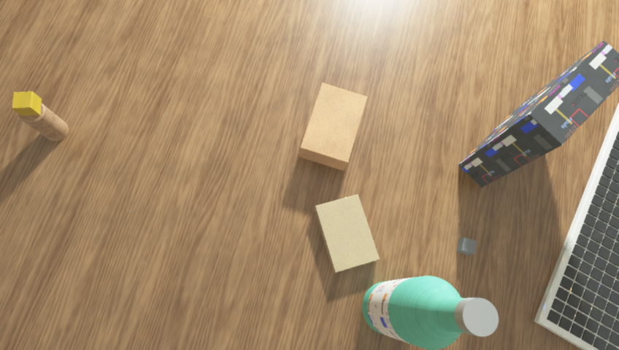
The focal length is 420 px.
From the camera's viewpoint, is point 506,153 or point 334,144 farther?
point 334,144

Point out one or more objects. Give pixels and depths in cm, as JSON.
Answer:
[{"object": "box", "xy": [546, 117], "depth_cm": 50.9}, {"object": "block", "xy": [26, 103], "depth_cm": 57.4}]

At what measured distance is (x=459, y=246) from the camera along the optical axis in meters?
0.656

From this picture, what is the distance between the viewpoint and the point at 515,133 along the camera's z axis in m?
0.548

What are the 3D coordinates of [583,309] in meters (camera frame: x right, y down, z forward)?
(0.415, 0.204, 0.637)

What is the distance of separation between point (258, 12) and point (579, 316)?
721 mm

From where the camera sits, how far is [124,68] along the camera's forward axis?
707 mm

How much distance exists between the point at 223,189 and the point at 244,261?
0.386 ft

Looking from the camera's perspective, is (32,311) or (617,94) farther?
(617,94)

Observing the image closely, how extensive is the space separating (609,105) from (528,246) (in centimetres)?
31.9

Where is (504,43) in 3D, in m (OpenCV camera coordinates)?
(0.360, -0.244, 0.780)

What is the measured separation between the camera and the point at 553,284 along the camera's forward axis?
0.648 metres

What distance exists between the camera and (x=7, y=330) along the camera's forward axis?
22.99 inches

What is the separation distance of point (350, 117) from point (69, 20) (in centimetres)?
51.1

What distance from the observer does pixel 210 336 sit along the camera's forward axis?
602 mm

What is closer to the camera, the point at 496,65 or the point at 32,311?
the point at 32,311

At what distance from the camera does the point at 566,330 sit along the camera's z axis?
0.629m

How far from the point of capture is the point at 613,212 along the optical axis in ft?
2.251
